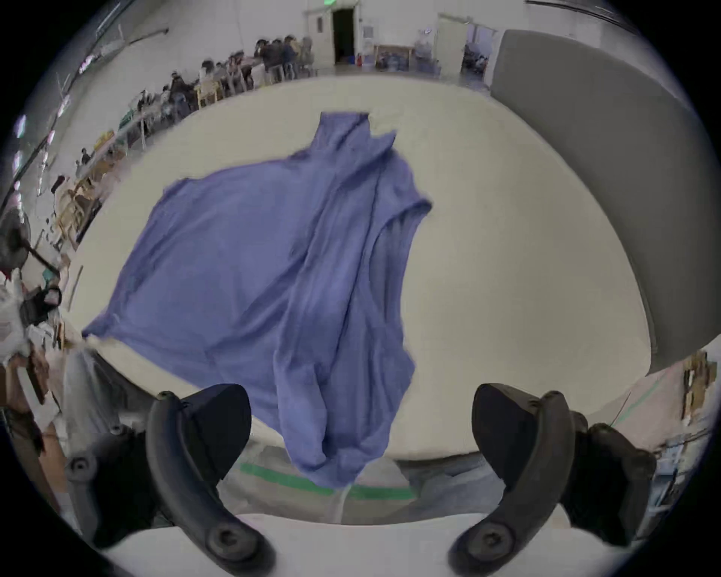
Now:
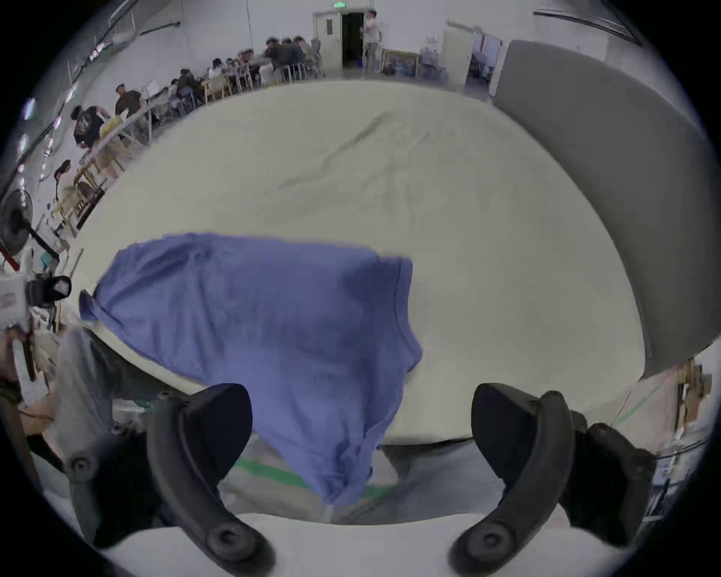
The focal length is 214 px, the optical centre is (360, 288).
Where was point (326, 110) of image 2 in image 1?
[318, 106]
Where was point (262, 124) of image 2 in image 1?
[253, 124]
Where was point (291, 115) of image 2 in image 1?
[282, 114]
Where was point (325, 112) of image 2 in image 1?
[316, 109]
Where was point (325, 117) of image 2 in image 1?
[316, 113]
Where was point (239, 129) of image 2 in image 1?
[230, 131]
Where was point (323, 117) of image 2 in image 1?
[314, 113]
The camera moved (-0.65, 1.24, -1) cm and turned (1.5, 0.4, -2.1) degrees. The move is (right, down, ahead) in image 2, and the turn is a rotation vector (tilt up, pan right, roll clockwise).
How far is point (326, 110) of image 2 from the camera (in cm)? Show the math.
Same point in image 1: (318, 106)
Lens distortion: too large to triangulate
Depth by eye ≈ 49.4 cm
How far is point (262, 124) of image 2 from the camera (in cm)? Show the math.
Same point in image 1: (253, 124)
Lens distortion: too large to triangulate
Depth by eye ≈ 47.5 cm
